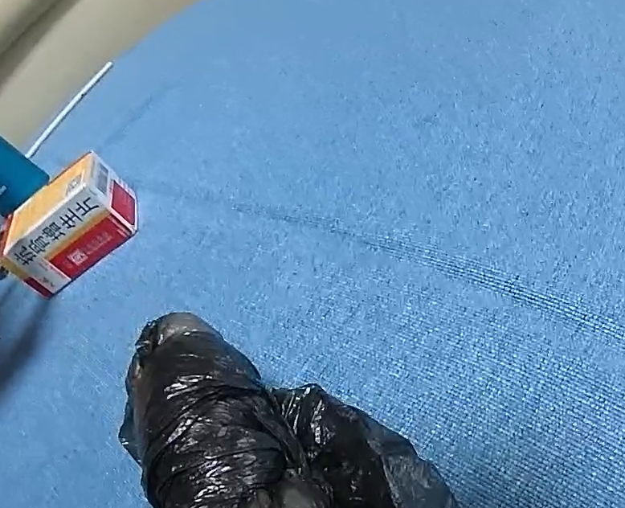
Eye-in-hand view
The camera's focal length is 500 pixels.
viewer distance to point (190, 10) = 60.4 centimeters
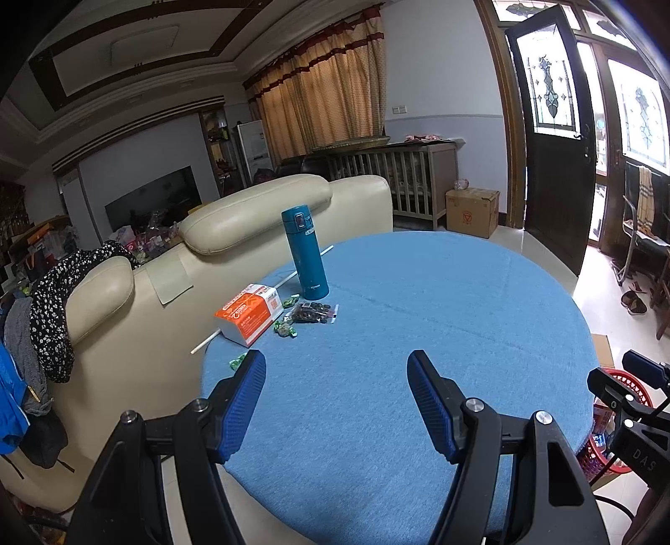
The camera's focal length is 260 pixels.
viewer distance to point (349, 84) = 241.2 centimeters
